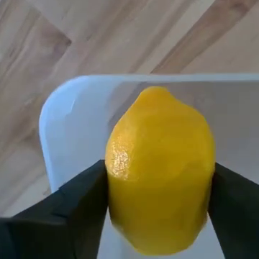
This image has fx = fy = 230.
Estimate the camera's range to the lemon located at <158, 170>. Report lengths in centimetres.
~8.1 cm

